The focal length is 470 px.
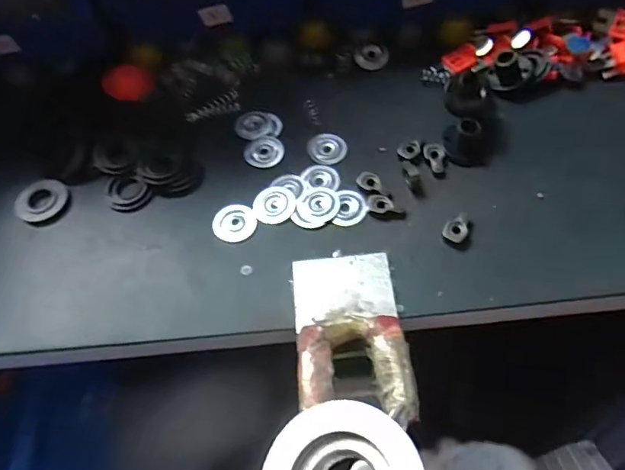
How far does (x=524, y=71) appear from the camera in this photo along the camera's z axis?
16.98 inches

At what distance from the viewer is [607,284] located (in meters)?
0.348

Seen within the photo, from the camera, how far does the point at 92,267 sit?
38.4cm

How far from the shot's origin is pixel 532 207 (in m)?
0.383

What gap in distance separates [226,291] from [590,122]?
1.143 ft

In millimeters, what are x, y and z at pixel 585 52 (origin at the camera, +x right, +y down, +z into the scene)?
(255, -170, 432)

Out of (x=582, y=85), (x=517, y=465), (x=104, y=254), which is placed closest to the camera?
(x=517, y=465)

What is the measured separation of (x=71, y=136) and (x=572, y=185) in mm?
441

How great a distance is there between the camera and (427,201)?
1.274 feet

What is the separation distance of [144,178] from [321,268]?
0.584ft

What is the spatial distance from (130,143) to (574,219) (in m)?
0.387

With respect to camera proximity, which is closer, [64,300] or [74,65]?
[64,300]

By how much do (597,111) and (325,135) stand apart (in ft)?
0.808

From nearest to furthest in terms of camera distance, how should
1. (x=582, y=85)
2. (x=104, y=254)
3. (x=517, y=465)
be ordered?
(x=517, y=465), (x=104, y=254), (x=582, y=85)

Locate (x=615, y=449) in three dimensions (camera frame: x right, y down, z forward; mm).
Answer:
(255, 180, 389)

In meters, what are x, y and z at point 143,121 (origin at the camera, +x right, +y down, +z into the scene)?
(-0.160, -0.107, 0.447)

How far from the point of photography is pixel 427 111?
434 mm

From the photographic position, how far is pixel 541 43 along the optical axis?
451 mm

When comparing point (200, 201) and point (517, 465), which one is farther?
point (200, 201)

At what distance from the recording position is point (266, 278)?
367mm

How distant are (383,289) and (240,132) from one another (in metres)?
0.206

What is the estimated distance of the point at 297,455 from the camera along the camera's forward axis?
135 millimetres
